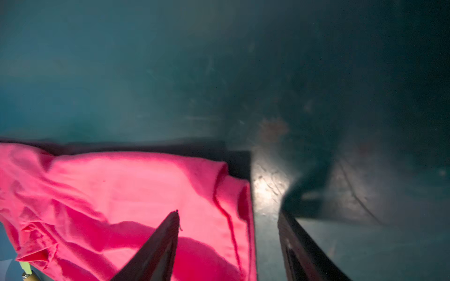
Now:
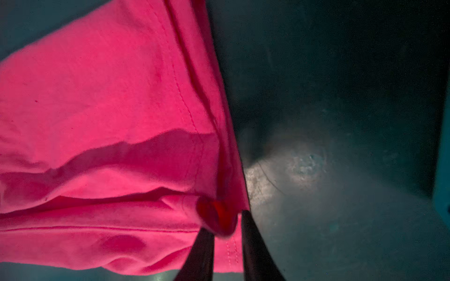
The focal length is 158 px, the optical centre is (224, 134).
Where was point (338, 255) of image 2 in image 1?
out of view
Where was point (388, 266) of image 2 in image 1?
out of view
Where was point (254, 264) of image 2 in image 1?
on the gripper
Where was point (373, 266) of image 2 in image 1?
out of view
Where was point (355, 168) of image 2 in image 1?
out of view
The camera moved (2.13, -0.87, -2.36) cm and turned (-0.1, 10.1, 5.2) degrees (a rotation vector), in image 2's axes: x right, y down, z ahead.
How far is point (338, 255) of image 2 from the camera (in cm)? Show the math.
In image 1: out of view, so can't triangulate
Depth by eye ~ 12.5 cm
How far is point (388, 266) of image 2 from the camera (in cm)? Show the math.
In image 1: out of view, so can't triangulate
Depth by eye ~ 12.1 cm
